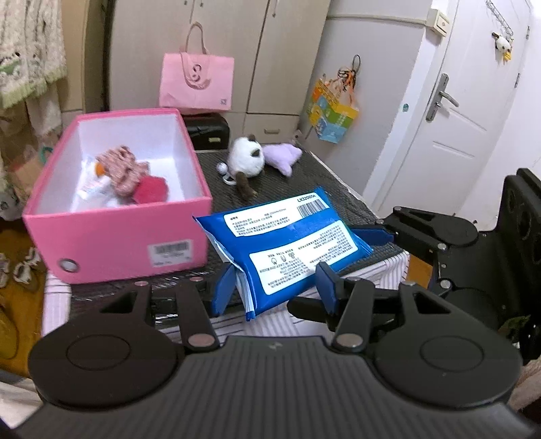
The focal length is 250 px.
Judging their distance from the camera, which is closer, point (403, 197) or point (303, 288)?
point (303, 288)

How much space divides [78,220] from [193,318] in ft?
0.637

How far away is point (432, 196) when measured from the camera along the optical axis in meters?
1.209

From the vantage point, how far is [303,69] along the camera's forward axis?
1232 mm

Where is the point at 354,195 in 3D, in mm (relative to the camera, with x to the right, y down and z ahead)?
(181, -30, 542)

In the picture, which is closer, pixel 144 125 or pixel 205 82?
pixel 144 125

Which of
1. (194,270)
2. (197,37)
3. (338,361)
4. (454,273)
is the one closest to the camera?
(338,361)

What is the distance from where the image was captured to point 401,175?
3.381 feet

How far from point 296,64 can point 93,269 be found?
1.330 metres

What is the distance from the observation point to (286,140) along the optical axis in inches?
59.39

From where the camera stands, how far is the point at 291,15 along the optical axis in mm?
989

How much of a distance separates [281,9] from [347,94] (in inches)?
21.77

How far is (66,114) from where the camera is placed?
2.921 feet

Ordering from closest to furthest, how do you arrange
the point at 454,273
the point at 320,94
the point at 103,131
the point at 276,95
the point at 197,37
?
the point at 454,273 → the point at 103,131 → the point at 197,37 → the point at 320,94 → the point at 276,95

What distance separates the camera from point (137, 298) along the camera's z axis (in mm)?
80

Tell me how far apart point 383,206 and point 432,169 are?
0.332 metres

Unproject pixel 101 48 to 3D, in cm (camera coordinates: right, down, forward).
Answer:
(-90.6, -84.8, 88.4)

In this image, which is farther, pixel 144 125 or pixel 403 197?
pixel 403 197

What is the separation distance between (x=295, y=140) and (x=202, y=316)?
4.683ft

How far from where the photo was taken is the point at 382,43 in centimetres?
80.7

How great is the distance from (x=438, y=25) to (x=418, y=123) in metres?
0.429

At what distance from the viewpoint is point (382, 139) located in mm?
906

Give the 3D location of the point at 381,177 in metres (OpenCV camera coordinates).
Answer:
(0.466, -0.134, 1.008)
